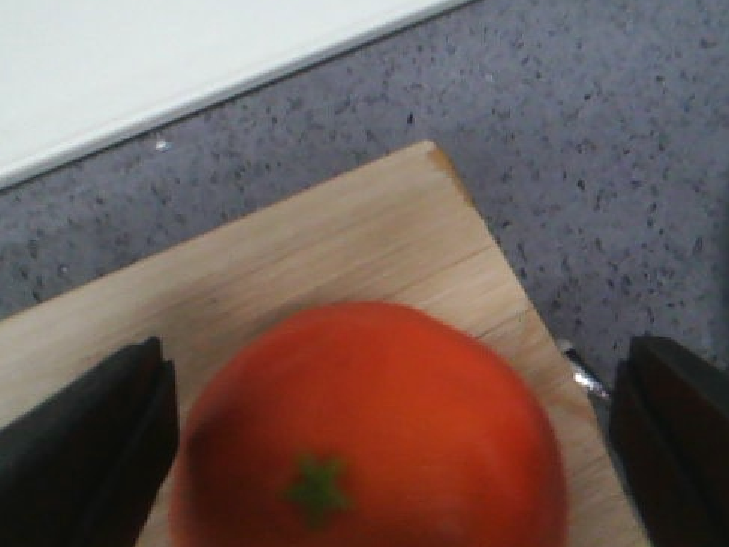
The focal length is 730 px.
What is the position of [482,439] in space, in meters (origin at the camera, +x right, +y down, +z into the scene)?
(0.017, 0.023, 0.106)

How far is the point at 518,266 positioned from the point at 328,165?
0.060m

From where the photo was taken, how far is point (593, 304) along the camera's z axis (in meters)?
0.201

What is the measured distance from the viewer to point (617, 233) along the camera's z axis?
0.208 metres

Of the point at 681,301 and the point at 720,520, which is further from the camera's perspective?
the point at 681,301

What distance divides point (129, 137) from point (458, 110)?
0.308ft

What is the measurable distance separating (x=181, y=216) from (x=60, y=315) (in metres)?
0.040

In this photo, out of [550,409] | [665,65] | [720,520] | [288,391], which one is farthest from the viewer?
[665,65]

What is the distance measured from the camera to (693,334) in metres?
0.201

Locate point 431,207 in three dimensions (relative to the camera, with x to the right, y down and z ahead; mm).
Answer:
(17, -17, 189)

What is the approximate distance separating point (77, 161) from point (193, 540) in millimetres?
124

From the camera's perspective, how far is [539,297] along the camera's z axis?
0.201m

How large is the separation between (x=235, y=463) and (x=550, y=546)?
0.155 feet

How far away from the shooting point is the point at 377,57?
217mm

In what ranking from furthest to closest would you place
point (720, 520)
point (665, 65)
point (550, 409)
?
point (665, 65), point (550, 409), point (720, 520)

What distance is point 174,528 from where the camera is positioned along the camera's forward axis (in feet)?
0.384

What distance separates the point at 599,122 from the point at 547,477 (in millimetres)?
138

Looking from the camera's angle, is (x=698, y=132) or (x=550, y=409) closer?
(x=550, y=409)

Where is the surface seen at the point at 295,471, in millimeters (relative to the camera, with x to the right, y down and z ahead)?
(-9, 27, 105)

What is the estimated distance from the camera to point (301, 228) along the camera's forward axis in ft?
0.607

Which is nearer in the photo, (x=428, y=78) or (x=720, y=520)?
(x=720, y=520)

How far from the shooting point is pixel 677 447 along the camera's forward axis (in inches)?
3.60

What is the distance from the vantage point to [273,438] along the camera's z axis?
4.25 inches
